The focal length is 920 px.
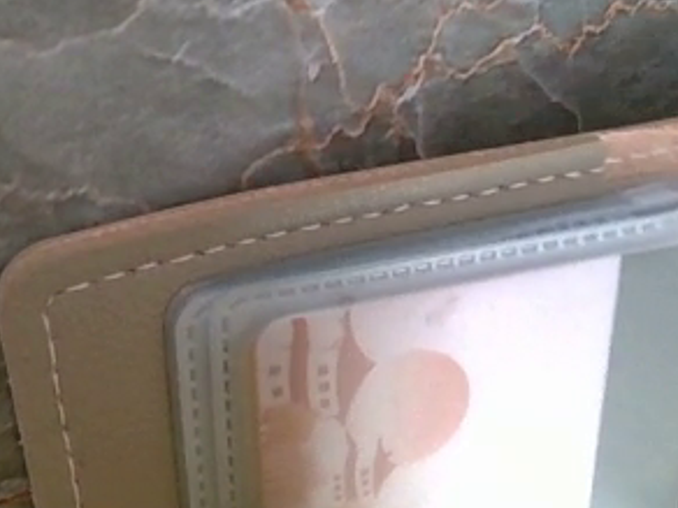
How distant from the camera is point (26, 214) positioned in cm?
6.9

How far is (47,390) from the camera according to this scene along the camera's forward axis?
2.93 inches

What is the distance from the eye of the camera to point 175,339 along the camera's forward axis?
0.076 meters

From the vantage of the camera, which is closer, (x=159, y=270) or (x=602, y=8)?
(x=159, y=270)

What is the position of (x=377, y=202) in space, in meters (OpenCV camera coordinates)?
(0.003, -0.005, 0.083)

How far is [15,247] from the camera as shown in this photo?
0.228ft

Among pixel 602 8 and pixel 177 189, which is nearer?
pixel 177 189

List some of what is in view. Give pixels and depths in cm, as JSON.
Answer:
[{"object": "credit card", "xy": [460, 402], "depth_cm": 9.2}]

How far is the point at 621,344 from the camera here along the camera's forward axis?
3.85 inches

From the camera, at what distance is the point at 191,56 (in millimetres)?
72

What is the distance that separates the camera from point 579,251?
0.297 ft

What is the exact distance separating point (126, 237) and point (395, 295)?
2.5 centimetres

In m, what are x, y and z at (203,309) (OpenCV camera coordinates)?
(-0.011, 0.005, 0.076)

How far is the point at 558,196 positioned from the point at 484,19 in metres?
0.018

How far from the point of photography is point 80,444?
77mm

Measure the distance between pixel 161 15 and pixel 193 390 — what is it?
0.032 meters

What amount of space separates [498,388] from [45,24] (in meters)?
0.056

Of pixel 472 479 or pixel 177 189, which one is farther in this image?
pixel 472 479
